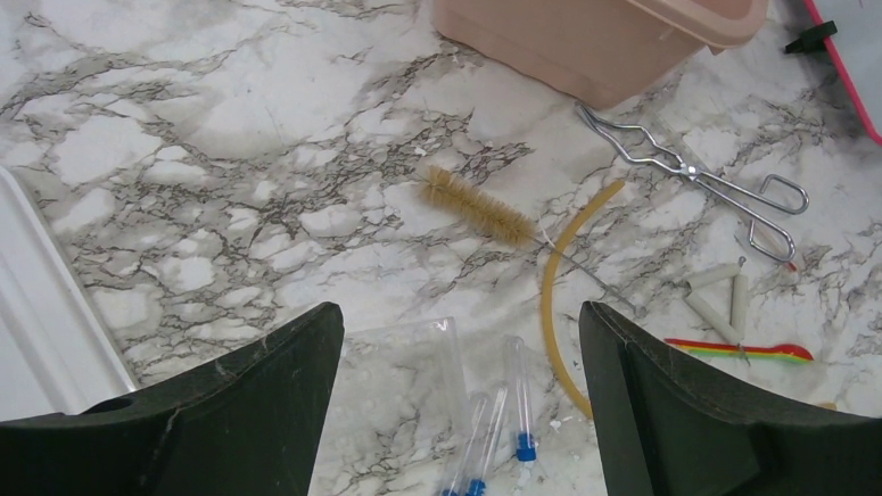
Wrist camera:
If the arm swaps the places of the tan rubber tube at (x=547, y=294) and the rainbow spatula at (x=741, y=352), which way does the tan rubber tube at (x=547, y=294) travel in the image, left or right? Right
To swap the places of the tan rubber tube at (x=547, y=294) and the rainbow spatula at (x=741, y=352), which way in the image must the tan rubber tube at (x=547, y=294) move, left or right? Right
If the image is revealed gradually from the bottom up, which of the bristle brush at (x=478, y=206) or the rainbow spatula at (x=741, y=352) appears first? The rainbow spatula
